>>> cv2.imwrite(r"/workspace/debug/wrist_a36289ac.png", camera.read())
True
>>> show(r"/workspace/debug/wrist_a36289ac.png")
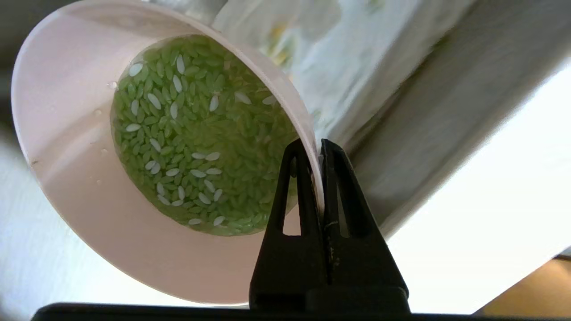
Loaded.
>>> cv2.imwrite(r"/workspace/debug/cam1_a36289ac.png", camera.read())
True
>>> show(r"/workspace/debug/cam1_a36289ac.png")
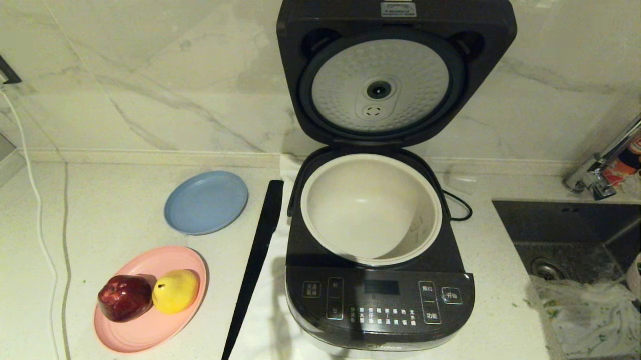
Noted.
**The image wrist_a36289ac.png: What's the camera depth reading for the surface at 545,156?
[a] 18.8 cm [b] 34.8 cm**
[a] 18.8 cm

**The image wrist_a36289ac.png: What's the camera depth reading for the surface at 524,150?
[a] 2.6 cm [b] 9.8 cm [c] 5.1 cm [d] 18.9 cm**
[d] 18.9 cm

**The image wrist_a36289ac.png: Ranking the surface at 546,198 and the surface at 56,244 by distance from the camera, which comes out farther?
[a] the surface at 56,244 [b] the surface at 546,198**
[a] the surface at 56,244

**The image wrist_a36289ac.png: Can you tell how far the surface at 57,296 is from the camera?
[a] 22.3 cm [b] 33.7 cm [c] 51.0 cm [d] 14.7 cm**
[b] 33.7 cm

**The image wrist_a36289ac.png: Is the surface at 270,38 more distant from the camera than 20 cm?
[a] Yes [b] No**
[a] Yes

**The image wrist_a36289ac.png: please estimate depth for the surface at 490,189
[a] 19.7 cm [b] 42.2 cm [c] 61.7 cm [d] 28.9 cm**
[a] 19.7 cm

